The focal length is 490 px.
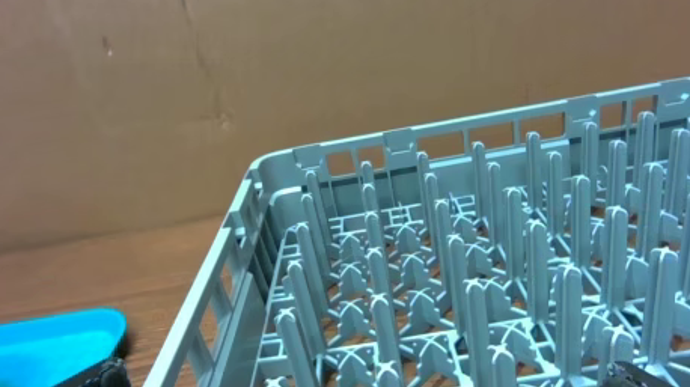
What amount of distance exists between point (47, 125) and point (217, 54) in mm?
231

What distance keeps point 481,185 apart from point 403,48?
186mm

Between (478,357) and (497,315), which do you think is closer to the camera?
(478,357)

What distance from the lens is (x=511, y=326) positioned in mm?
329

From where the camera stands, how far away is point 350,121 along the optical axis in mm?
594

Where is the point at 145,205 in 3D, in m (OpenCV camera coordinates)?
(-0.260, 0.016, 0.647)

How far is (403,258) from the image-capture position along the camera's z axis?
449 mm

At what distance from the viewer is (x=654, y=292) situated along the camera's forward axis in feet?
0.893

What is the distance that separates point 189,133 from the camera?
1.985 ft

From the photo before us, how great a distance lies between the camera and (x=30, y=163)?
0.626 meters

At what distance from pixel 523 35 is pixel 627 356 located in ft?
1.282

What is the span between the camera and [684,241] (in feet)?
1.071

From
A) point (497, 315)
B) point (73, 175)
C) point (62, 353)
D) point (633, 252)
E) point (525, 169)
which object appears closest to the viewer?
point (497, 315)

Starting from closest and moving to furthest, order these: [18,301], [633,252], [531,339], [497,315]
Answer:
[531,339]
[497,315]
[633,252]
[18,301]

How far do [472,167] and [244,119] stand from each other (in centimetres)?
27.7

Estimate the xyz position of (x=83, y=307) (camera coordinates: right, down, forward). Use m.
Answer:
(-0.267, 0.118, 0.506)

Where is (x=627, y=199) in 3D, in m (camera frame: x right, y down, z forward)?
(0.259, 0.006, 0.436)

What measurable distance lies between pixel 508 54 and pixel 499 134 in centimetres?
10.6

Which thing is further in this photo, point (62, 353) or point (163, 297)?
point (163, 297)

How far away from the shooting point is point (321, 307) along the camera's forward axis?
40.7 centimetres

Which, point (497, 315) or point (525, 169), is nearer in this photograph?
point (497, 315)

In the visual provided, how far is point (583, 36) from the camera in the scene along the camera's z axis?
54.6cm

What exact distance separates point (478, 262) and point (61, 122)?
515 mm
